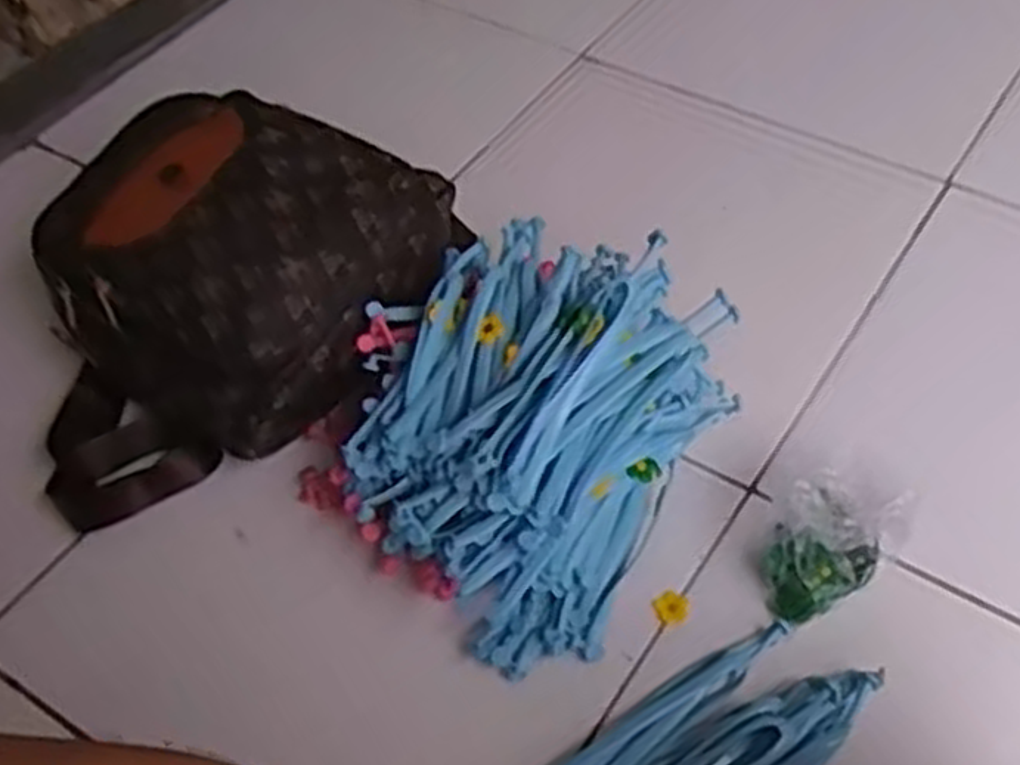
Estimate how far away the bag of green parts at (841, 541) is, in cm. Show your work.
Opposite edges: (868, 482), (782, 626)
Physical size: about 11.3 cm
Size in the image = sqrt((868 - 782)^2 + (626 - 482)^2) = 168 px
Focal length: about 1090 px
Depth = focal length * physical size / size in the image = 1090 * 11.3 / 168 = 73.3 cm
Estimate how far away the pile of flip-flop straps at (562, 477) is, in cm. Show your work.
Opposite edges: (658, 233), (452, 597)
Physical size: about 29.1 cm
Size in the image = sqrt((658 - 452)^2 + (597 - 233)^2) = 418 px
Depth = focal length * physical size / size in the image = 1090 * 29.1 / 418 = 75.9 cm
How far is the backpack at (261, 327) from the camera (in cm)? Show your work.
Opposite edges: (31, 237), (474, 237)
Physical size: about 34.1 cm
Size in the image = 474 - 31 = 443 px
Depth = focal length * physical size / size in the image = 1090 * 34.1 / 443 = 83.9 cm
